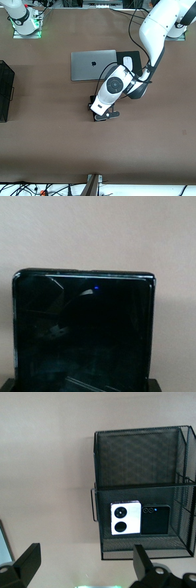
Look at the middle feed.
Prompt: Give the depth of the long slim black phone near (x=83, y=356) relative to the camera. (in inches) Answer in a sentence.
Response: Along the camera's viewing axis, the long slim black phone near (x=83, y=356) is 5.4 in out.

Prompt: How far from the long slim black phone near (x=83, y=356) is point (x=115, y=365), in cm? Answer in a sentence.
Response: Taking depth into account, point (x=115, y=365) and the long slim black phone near (x=83, y=356) are 1.8 cm apart.

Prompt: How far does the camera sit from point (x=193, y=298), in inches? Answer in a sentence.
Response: The camera sees point (x=193, y=298) at a depth of 8.3 in.

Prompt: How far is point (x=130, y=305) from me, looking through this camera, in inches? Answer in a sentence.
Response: The z-distance from the camera to point (x=130, y=305) is 5.2 in.

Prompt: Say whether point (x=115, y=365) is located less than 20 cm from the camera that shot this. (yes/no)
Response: yes

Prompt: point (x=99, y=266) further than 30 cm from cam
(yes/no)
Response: no

